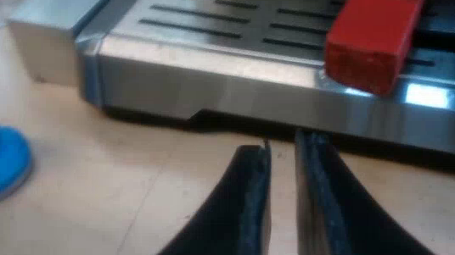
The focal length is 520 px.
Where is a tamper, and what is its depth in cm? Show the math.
Location: (11, 157)
Edges: (16, 130), (16, 187)
Span in pixels = 187 − 130 = 57 px
Real span ≈ 3.5 cm
Depth = focal length × real span ÷ span in pixels = 520 × 3.5 ÷ 57 = 31.9 cm
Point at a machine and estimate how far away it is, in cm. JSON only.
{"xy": [212, 76], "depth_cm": 28.9}
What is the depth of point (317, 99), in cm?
27.8
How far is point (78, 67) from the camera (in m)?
0.31
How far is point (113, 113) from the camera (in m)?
0.34
